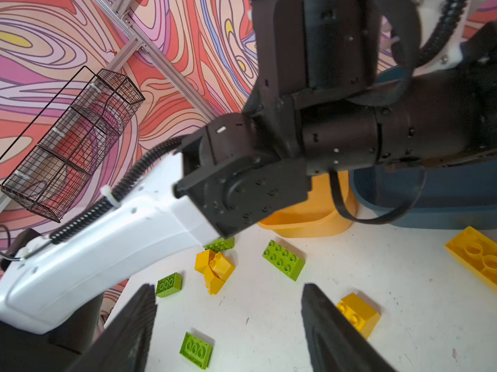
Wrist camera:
### Should a centred tool travel towards or away from the right side of the frame to grab the dark blue bin seen at column 481, row 195?
Towards.

### To slide the yellow lego seen at column 364, row 317 toward the centre of the photo, which side of it should I push, right or left?
Right.

### Starting from the middle of the photo, should the arm slide left or right to avoid the yellow lego seen at column 364, row 317?
Left.

### Suppose the image is mirrored so that its left and right trade places. Is the dark blue bin seen at column 481, row 195 then on the left or right side?
Left.

